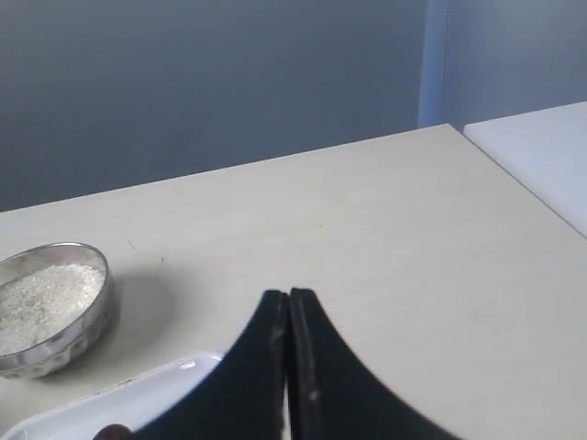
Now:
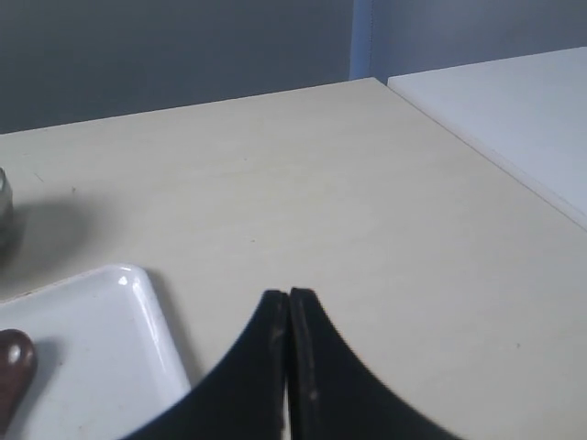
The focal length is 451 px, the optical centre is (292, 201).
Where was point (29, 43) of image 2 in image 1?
[115, 99]
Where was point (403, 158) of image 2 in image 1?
[482, 226]
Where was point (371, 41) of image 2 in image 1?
[442, 72]
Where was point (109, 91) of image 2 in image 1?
[186, 137]
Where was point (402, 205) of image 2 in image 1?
[483, 288]
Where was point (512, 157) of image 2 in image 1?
out of view
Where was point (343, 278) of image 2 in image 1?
[425, 377]
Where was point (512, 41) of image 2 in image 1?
out of view
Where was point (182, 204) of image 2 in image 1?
[260, 279]
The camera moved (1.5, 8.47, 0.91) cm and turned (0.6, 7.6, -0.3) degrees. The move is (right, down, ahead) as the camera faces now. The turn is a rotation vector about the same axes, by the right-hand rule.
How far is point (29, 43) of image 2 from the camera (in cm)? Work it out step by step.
Match in image 1: (115, 99)
Lens distortion: small
Corrected for the turn = (115, 99) rotated by (-0.6, -7.6, 0.3) degrees = (43, 96)
Parallax in y = 96 − 43 = 53 px
Pixels from centre = 96 − 201 = -105 px
Depth = (focal length × move down − pixels from centre × move ahead) ÷ parallax = (451 × 8.47 − (-105) × 0.91) ÷ 53 = (3819.97 − (-95.55)) ÷ 53 = 3915.52 ÷ 53 = 73.9 cm
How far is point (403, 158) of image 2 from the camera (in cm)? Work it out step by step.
Match in image 1: (482, 226)
Lens distortion: small
Corrected for the turn = (482, 226) rotated by (-0.6, -7.6, 0.3) degrees = (415, 230)
Parallax in y = 230 − 158 = 72 px
Pixels from centre = 230 − 201 = 29 px
Depth = (focal length × move down − pixels from centre × move ahead) ÷ parallax = (451 × 8.47 − 29 × 0.91) ÷ 72 = (3819.97 − 26.39) ÷ 72 = 3793.58 ÷ 72 = 52.7 cm
